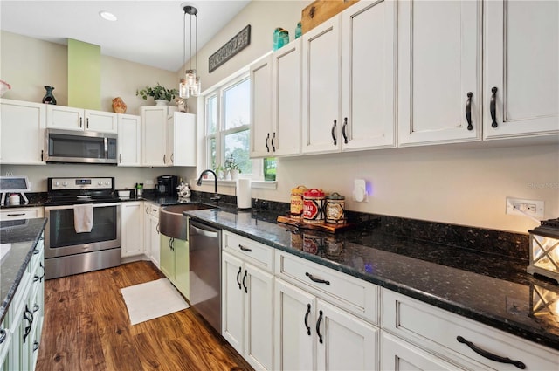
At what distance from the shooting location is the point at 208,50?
3.50 meters

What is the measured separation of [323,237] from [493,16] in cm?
116

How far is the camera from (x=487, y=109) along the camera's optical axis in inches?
37.4

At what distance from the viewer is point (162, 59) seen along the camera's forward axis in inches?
158

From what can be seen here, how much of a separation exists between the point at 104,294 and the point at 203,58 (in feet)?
10.3

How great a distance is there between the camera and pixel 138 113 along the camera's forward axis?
13.9ft

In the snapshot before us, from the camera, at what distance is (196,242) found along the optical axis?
2158 mm

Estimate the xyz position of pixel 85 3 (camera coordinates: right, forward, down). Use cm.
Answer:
(-205, 276, -191)

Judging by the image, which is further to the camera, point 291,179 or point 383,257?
point 291,179

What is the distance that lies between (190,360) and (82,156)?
3019 mm

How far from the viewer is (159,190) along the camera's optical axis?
13.9 ft

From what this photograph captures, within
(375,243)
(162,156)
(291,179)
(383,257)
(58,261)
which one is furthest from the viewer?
(162,156)

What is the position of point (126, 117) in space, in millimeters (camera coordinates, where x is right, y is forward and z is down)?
(-2216, 3793, -985)

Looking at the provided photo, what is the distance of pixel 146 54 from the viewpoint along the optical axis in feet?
12.6

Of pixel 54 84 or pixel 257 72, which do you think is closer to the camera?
pixel 257 72

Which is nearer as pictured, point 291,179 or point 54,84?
point 291,179

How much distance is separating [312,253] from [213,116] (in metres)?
3.06

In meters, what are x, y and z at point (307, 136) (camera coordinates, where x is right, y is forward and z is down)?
(0.18, 1.71, -0.32)

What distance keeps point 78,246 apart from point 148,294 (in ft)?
4.33

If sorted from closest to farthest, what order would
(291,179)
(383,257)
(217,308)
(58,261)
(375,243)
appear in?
(383,257), (375,243), (217,308), (291,179), (58,261)

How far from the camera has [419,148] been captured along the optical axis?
4.58ft

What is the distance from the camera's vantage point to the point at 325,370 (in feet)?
3.77

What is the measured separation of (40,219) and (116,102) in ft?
8.05
